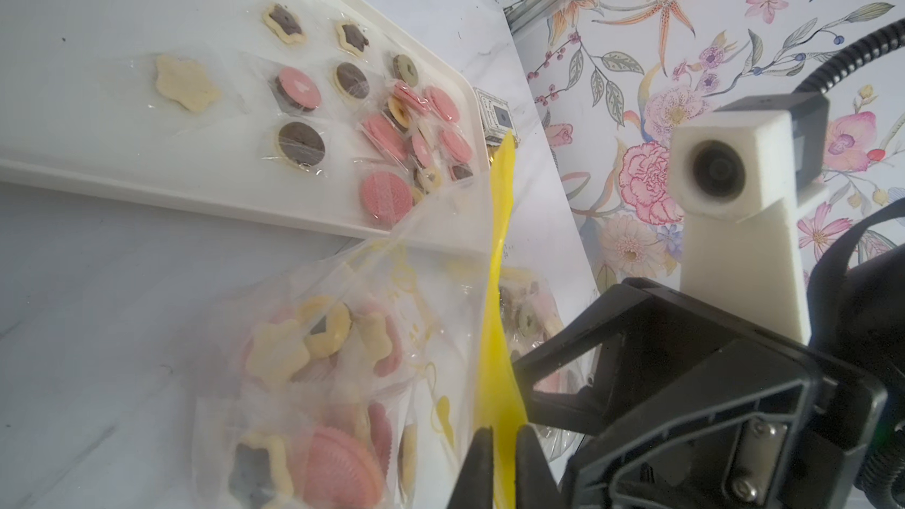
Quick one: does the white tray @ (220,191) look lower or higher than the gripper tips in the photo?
higher
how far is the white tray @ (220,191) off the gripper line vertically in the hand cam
1.8 cm up
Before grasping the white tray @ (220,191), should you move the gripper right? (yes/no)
no
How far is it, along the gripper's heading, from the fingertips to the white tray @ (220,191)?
about 14.1 cm
